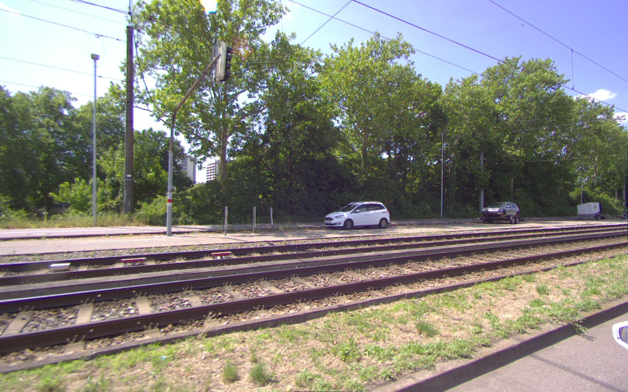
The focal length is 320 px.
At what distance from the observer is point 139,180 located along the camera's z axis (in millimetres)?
19623

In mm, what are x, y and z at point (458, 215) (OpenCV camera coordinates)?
(14219, 1682, 32220)

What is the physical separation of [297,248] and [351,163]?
18319 millimetres

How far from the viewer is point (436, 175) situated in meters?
38.2

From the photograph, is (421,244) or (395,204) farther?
(395,204)

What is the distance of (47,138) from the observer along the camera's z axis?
57464 millimetres

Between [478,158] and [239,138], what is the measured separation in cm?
2791

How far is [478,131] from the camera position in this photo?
32.6 metres

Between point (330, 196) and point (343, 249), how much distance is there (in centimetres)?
1644

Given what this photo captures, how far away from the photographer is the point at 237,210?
21.1 m

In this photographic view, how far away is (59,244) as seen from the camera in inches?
389

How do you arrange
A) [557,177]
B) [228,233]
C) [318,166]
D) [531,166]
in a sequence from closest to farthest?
1. [228,233]
2. [318,166]
3. [531,166]
4. [557,177]

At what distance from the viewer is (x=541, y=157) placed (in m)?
41.8

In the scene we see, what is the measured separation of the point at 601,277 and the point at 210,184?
20.6 meters

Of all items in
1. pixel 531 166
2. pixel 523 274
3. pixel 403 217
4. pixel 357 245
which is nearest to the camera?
pixel 523 274

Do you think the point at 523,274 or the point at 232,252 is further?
the point at 232,252

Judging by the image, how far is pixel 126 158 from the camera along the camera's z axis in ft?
61.3

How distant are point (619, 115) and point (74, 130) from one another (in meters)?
101

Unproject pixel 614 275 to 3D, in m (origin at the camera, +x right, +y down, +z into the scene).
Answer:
(5.33, 1.33, 5.76)

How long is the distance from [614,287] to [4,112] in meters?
73.2

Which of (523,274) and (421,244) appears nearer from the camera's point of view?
(523,274)

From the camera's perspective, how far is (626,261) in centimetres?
735

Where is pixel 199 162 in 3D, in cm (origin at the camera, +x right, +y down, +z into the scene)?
(-746, -219, 2043)
